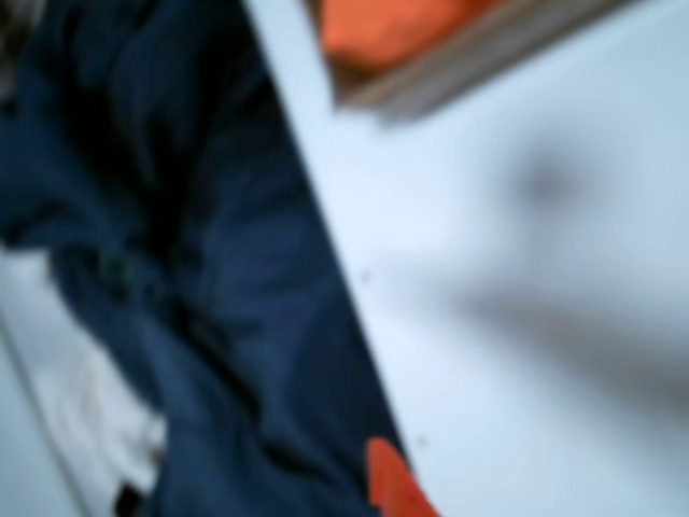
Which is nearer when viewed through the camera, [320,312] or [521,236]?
[521,236]

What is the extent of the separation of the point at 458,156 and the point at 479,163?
15mm

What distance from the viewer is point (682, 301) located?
0.635ft

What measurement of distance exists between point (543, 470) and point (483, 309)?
13.3cm

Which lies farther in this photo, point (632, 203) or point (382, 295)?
point (382, 295)

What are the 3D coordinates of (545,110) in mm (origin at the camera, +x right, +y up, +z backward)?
(115, 87, -213)

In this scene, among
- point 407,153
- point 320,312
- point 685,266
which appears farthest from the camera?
point 320,312

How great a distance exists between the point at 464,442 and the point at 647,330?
18.2cm

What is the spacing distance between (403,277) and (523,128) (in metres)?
0.143

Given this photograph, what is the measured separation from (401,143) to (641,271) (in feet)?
0.552

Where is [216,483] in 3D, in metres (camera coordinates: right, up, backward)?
(-0.186, -0.325, -0.555)

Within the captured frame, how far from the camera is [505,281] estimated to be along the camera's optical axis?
25.8 centimetres

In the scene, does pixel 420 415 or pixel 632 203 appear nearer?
pixel 632 203

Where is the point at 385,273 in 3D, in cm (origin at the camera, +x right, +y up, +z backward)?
(3.8, -0.8, -32.9)

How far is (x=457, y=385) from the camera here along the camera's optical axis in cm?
31.5

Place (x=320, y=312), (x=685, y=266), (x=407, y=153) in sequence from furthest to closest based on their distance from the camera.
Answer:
1. (x=320, y=312)
2. (x=407, y=153)
3. (x=685, y=266)

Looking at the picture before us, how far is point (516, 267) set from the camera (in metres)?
0.250

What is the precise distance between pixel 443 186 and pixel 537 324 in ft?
0.372

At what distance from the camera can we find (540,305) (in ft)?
0.812

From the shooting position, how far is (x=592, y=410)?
0.802ft

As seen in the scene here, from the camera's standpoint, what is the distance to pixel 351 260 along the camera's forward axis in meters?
0.352

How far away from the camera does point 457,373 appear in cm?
31.1

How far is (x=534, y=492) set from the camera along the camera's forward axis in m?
0.297
